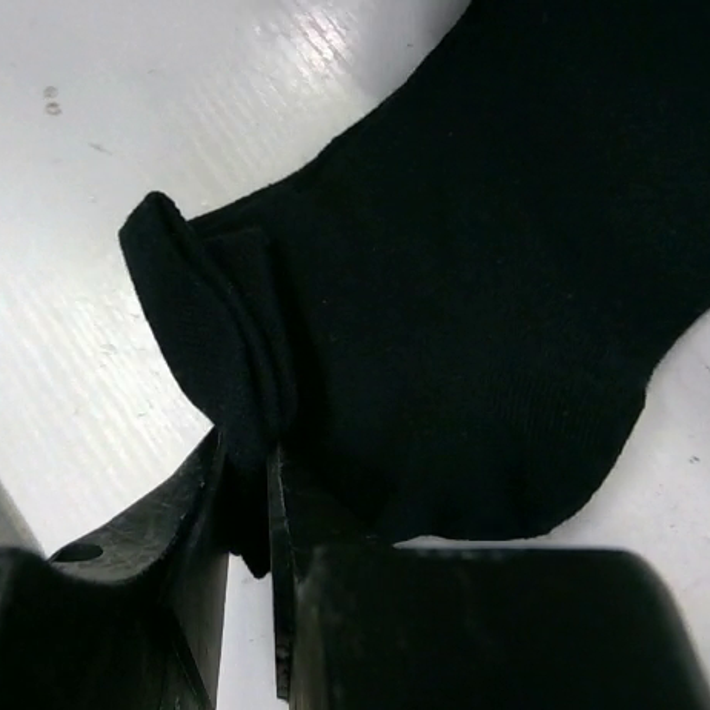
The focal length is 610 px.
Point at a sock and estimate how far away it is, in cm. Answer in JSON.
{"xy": [441, 314], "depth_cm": 13.8}
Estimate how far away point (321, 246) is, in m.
0.144
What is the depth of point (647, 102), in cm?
12.7
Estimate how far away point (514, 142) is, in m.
0.134
